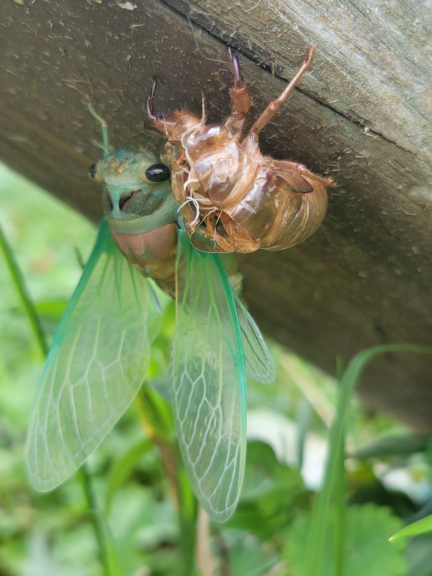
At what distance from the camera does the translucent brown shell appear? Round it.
11 cm from the camera.
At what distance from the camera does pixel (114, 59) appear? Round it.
10 cm from the camera.
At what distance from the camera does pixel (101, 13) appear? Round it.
10 cm from the camera.
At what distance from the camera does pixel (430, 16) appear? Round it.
10 cm from the camera.
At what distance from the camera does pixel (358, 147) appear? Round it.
10 cm from the camera.
